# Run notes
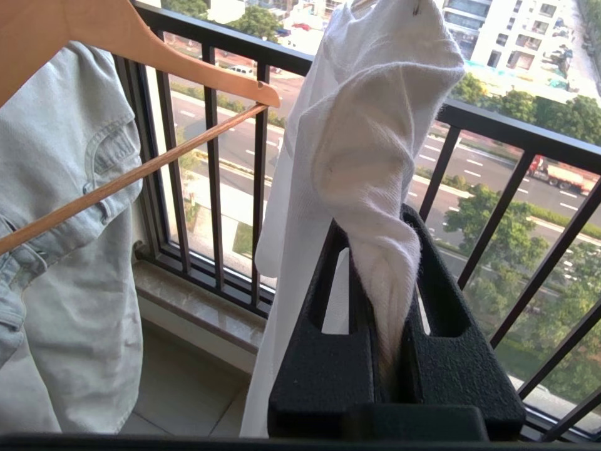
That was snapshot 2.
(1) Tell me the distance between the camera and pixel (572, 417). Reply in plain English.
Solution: From where the picture was taken, pixel (572, 417) is about 970 millimetres away.
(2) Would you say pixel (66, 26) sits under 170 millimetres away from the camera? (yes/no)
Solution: No.
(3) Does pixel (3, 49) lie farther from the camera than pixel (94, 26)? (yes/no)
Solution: No.
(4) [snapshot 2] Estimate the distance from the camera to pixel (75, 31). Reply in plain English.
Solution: The camera's distance to pixel (75, 31) comes out to 270 millimetres.
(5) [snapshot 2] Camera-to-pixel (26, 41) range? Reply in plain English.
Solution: The distance between the lens and pixel (26, 41) is 245 millimetres.
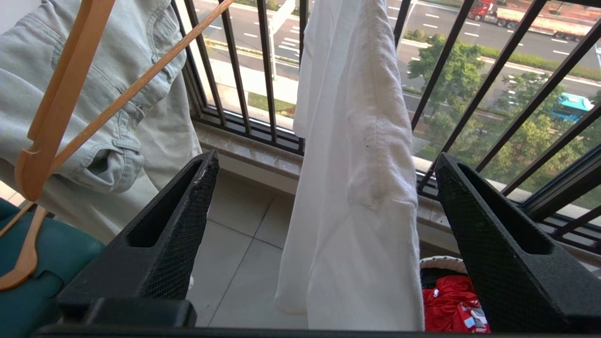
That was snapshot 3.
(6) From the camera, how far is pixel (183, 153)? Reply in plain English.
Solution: The camera is separated from pixel (183, 153) by 678 millimetres.
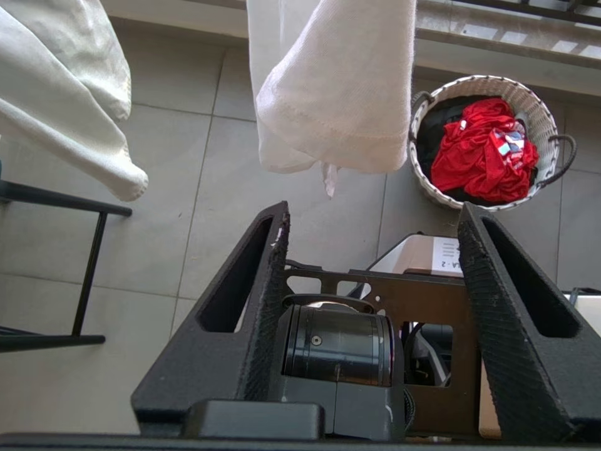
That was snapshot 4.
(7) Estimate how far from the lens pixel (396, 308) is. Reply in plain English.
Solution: From the viewpoint of this photo, pixel (396, 308) is 394 millimetres away.
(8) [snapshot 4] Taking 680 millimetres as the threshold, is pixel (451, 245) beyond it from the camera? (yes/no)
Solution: Yes.
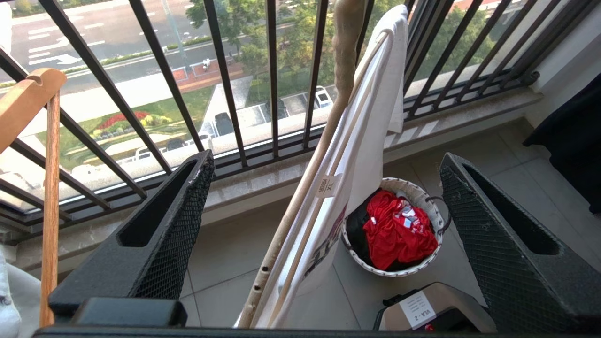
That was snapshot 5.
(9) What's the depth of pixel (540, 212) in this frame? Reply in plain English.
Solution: The z-distance from the camera to pixel (540, 212) is 1483 millimetres.
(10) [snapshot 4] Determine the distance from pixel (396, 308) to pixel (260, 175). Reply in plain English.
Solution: Pixel (260, 175) lies at a distance from pixel (396, 308) of about 935 millimetres.
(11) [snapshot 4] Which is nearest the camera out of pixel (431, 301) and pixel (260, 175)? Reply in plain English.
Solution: Comparing pixel (431, 301) with pixel (260, 175), the nearer to the camera is pixel (431, 301).
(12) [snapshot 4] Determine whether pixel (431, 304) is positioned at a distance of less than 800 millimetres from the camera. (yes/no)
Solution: Yes.
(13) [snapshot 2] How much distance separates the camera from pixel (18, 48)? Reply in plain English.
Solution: From where the picture was taken, pixel (18, 48) is about 243 millimetres away.
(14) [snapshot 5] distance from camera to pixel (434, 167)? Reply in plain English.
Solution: The camera sees pixel (434, 167) at a depth of 1544 millimetres.
